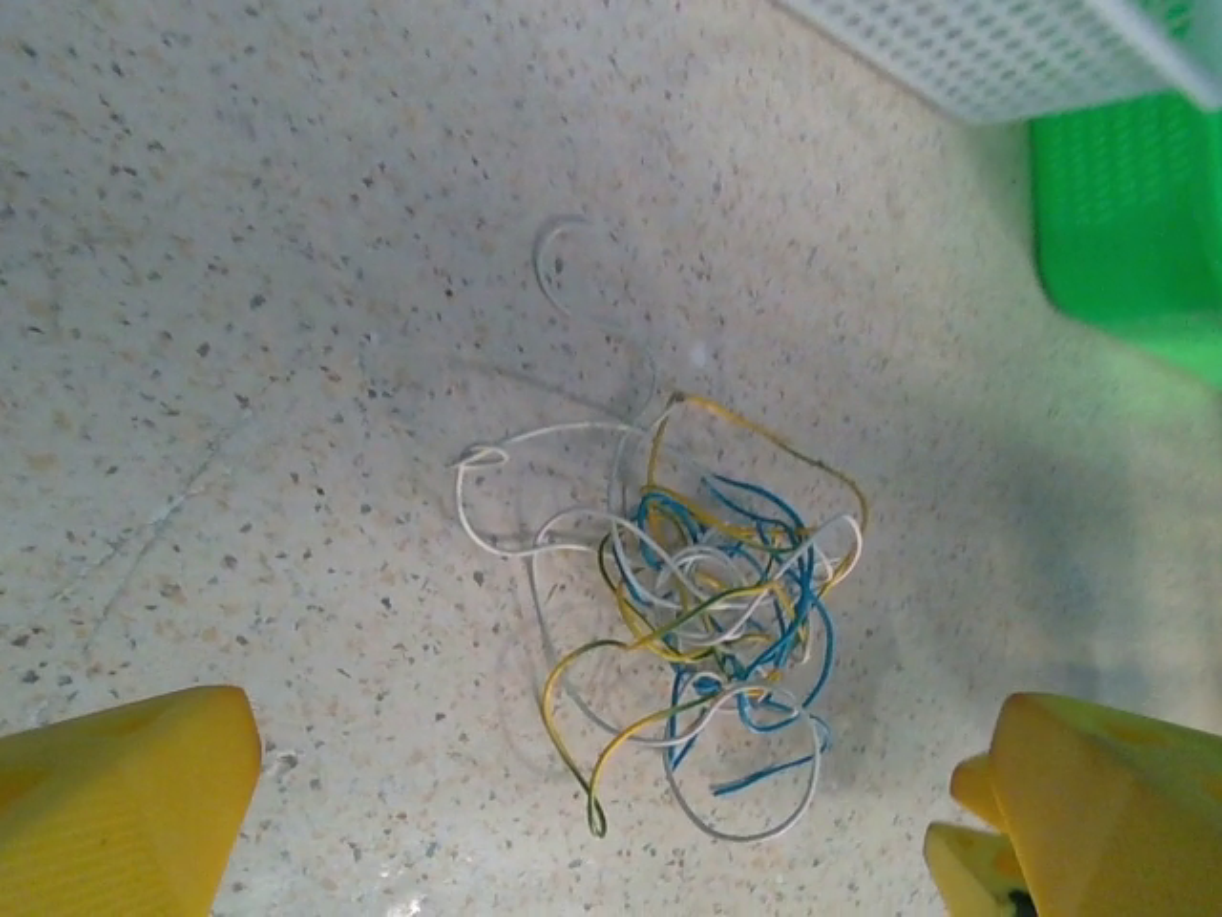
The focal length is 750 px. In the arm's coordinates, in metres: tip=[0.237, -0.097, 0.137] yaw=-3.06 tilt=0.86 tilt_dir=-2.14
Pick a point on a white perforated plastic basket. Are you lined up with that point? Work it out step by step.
White perforated plastic basket: at (986, 58)
Going straight down, the gripper lands at: (349, 651)
Error right in the picture ~ 0.239 m
Error up in the picture ~ 0.244 m
Picture right, in the arm's axes = (cos(yaw), sin(yaw)) = (cos(-3.06), sin(-3.06)) = (-0.997, -0.082)
Picture up, in the arm's axes = (-sin(yaw), cos(yaw)) = (0.082, -0.997)
Move = error right * picture right + error up * picture up = 0.239 * (-0.997, -0.082) + 0.244 * (0.082, -0.997) = (-0.218, -0.263) m
Goal = tip + move = (0.237, -0.097) + (-0.218, -0.263) = (0.019, -0.360) m
Length of the move = sqrt((-0.218)**2 + (-0.263)**2) = 0.342 m
Lined up (within 0.02 m)? 0.342 >= 0.02, so no
